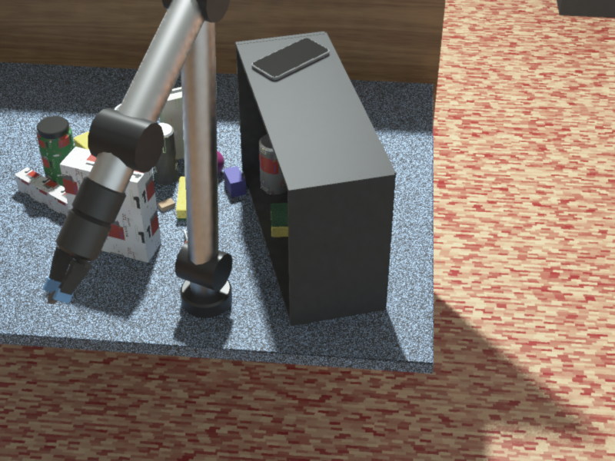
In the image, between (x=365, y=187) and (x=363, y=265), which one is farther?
(x=363, y=265)

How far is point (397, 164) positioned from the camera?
90.95 inches

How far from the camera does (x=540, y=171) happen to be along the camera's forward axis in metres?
3.410

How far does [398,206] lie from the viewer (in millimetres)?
2198

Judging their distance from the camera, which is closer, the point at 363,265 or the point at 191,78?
the point at 191,78

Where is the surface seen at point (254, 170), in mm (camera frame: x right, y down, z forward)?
(-118, -132, 2275)

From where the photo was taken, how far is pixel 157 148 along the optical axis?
1482 mm

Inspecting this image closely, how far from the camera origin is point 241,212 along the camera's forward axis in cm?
218.2

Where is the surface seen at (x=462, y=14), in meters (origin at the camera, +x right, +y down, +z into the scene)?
(0.631, -0.879, 4.199)

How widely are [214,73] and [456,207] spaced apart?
5.653 feet

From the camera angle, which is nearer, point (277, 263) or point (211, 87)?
point (211, 87)

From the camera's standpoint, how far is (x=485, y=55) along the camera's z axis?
3.961 meters

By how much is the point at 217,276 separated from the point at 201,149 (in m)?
0.271

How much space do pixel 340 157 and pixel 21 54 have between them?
1.184 meters

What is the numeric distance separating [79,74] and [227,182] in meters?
0.621

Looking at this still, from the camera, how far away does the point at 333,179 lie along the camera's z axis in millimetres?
1740

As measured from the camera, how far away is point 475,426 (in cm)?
261.2
